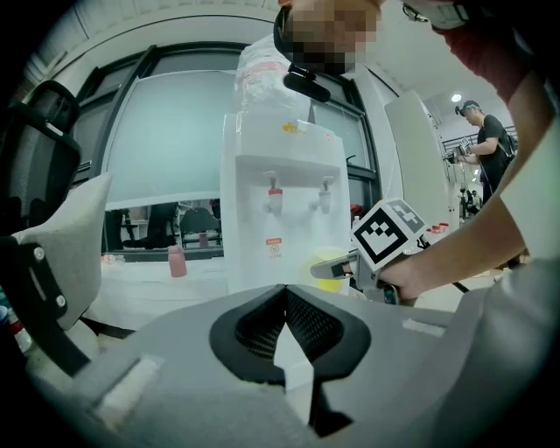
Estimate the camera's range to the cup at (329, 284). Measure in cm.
27.6 cm
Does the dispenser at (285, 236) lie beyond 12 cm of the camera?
yes
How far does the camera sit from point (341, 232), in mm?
310 mm
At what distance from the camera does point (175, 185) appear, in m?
0.719 m
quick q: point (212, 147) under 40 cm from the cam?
no
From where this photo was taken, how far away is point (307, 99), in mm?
337 mm
